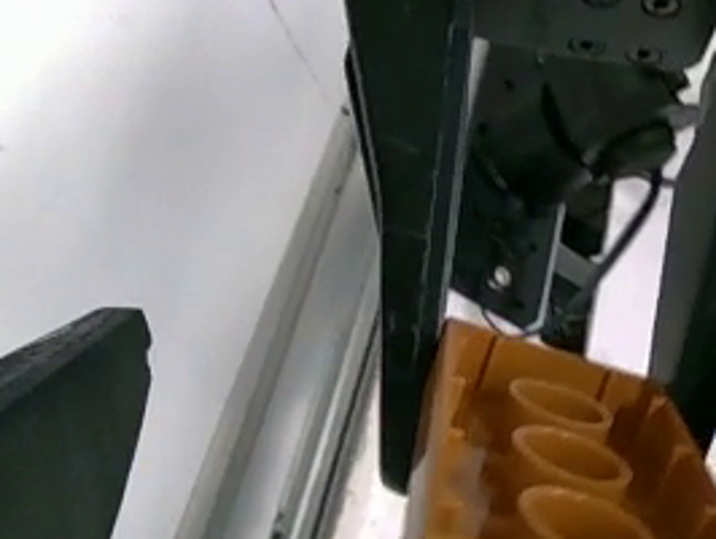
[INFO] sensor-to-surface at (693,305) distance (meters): 0.13
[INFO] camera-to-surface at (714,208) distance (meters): 0.13
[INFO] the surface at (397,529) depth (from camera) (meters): 0.50
